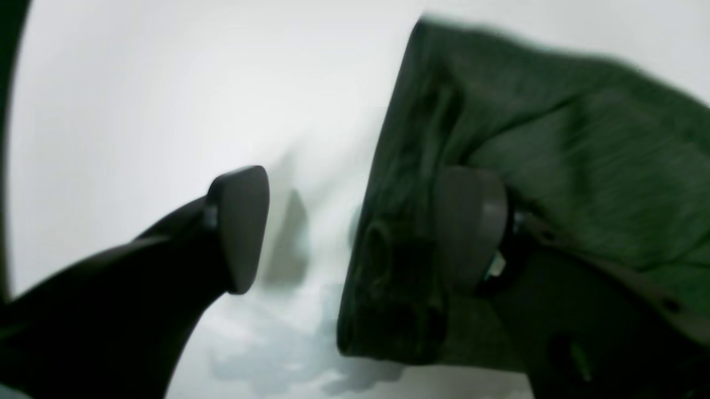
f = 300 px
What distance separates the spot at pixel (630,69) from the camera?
Approx. 15.5 centimeters
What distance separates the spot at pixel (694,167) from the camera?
Approx. 16.3 centimeters
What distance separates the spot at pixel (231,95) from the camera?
Approx. 13.9 centimeters
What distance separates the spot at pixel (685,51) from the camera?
Approx. 15.9 centimeters
